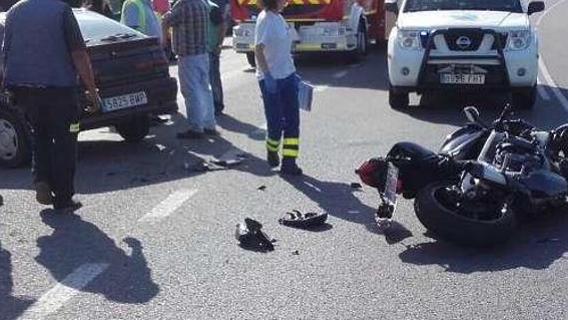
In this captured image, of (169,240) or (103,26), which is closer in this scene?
(169,240)

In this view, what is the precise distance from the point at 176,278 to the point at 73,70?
2370 millimetres

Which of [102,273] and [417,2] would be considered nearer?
[102,273]

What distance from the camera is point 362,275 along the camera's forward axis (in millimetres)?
5888

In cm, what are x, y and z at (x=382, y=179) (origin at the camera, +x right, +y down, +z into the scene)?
(71, 14, 710)

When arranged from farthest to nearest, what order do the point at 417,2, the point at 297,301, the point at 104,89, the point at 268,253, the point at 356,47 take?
the point at 356,47, the point at 417,2, the point at 104,89, the point at 268,253, the point at 297,301

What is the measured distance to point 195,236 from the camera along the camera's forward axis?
6852 millimetres

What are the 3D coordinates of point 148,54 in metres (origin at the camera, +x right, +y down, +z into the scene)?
(-1.42, -1.11, 10.36)

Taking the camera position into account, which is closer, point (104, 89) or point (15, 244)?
point (15, 244)

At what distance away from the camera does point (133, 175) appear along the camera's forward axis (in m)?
9.14

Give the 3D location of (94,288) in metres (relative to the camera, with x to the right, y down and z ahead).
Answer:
(-1.10, 0.75, 5.76)

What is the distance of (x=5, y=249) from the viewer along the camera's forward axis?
6.68 metres

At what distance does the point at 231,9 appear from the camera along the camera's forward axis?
721 inches

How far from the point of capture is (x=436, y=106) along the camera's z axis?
42.3ft

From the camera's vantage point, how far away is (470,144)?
7.33 meters

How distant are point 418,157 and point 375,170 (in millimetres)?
363

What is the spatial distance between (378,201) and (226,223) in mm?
1290

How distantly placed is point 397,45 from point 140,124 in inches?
139

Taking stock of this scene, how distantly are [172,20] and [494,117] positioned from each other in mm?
4020

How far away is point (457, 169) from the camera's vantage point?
6.87 m

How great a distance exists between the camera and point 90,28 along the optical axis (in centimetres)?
1037

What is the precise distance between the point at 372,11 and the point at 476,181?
14.7 metres

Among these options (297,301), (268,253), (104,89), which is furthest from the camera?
(104,89)
